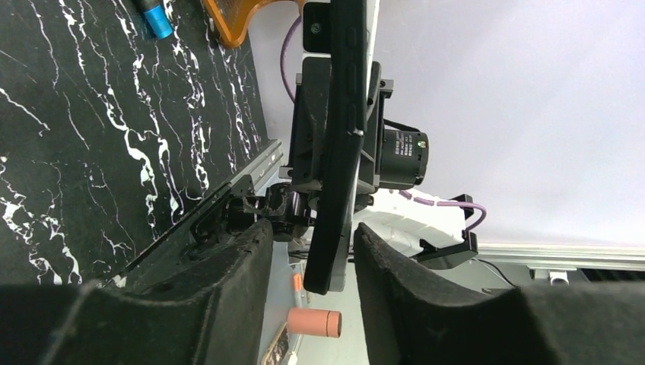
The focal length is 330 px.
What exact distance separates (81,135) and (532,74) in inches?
28.44

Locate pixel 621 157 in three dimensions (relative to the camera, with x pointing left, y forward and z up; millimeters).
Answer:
(-611, 652, 58)

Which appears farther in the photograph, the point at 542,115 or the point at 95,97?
the point at 542,115

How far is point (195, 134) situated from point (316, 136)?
1.091ft

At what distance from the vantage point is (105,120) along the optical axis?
1.088ft

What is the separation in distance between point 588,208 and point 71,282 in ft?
3.014

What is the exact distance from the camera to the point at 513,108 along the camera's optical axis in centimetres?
65.1

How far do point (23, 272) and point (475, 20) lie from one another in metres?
0.726

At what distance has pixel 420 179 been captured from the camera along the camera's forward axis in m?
0.339

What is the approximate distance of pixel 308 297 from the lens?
101.6 cm

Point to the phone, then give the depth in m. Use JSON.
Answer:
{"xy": [341, 151], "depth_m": 0.129}

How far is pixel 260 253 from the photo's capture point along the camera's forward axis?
0.104 metres

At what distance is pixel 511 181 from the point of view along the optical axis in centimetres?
71.8

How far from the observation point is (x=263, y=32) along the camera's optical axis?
67.4 centimetres

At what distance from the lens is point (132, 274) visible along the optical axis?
36.4 centimetres

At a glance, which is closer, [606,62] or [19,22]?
[19,22]

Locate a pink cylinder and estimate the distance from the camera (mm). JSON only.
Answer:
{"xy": [313, 322], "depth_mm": 835}

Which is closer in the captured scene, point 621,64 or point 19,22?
point 19,22

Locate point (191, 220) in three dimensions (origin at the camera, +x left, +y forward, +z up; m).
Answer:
(0.179, 0.469, -0.050)
